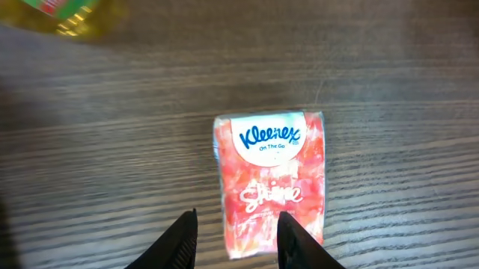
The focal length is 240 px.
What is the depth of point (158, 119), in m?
0.135
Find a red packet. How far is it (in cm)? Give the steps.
Position in the image: (268, 144)
Endpoints: (221, 187), (324, 180)
Size in the image = sqrt((324 - 221)^2 + (187 - 180)^2) = 103 px
Real size ≈ 5.5 cm
Distance = focal length * real size / size in the image = 240 * 5.5 / 103 = 12.8 cm
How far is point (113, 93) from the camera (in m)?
0.131
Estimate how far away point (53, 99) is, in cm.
12.7
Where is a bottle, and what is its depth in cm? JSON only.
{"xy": [80, 19], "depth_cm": 12.4}
